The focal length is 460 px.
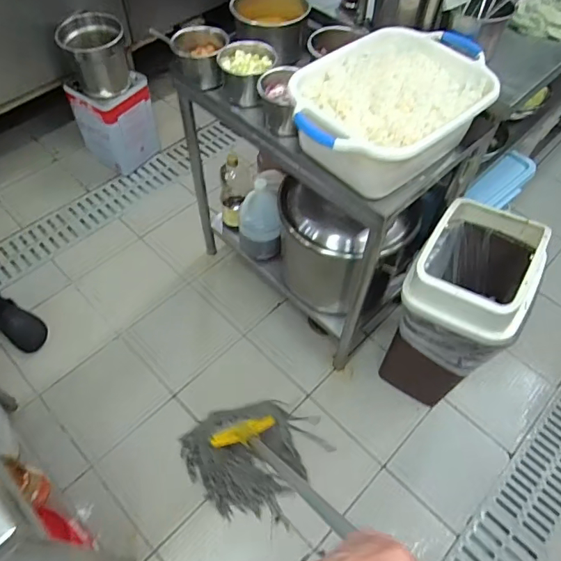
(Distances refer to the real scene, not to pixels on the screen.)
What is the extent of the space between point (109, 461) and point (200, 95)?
1.092 metres

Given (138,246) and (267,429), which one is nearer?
(267,429)

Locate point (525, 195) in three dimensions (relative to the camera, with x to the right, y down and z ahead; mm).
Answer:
(1165, -405, 2191)

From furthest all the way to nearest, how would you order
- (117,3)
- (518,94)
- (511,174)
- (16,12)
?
(117,3), (16,12), (511,174), (518,94)

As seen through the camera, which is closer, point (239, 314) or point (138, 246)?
point (239, 314)

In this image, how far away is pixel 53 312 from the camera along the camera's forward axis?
166.3 cm

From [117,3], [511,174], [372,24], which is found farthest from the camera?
[117,3]

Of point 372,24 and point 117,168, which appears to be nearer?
point 372,24

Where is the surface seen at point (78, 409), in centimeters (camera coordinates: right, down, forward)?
(-65.8, 42.0, 150.1)

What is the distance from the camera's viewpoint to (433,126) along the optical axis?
2.858ft

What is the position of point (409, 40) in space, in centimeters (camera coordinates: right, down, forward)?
(28.5, -53.0, 101.9)

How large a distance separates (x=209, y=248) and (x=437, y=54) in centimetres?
107.9

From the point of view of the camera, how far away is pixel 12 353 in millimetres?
1574

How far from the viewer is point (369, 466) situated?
138.2 centimetres

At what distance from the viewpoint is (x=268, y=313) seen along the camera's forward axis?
1680mm

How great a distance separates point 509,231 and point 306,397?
78.6cm

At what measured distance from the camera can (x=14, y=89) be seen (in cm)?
185.3

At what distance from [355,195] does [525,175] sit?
0.827 metres

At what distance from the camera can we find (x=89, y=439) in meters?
1.441

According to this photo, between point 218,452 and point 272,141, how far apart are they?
0.888 metres

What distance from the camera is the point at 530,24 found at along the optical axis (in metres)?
1.143

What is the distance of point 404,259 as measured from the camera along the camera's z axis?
53.16 inches

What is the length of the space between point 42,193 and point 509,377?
2.043 m
